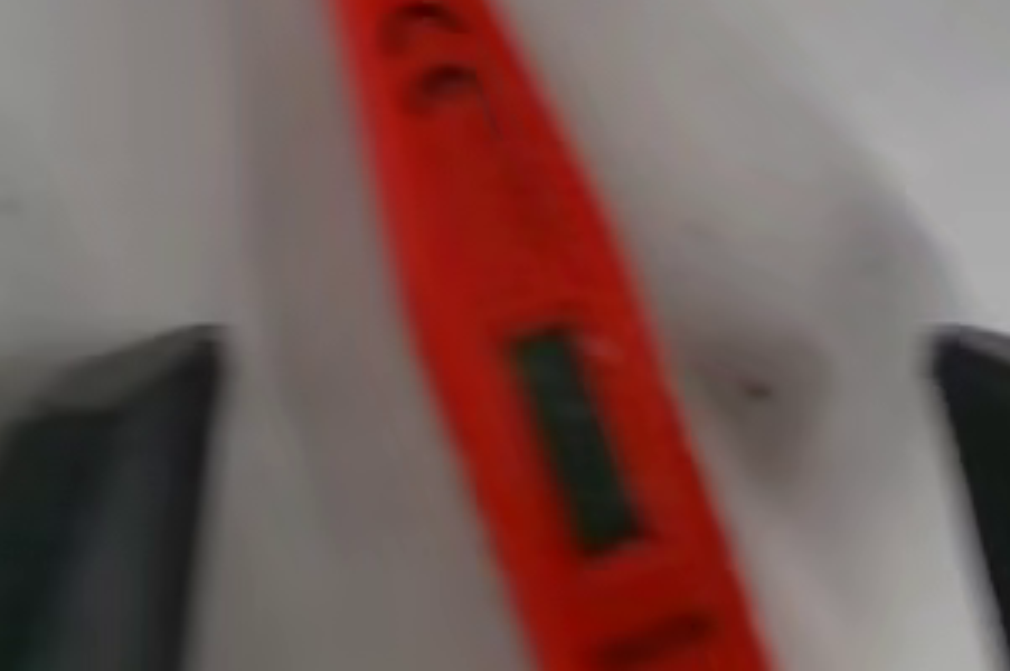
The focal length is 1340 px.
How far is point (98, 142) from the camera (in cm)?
10.0
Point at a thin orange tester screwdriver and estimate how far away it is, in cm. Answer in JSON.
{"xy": [531, 333], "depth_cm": 9.4}
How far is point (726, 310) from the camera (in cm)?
10.6
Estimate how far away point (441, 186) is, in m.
0.09
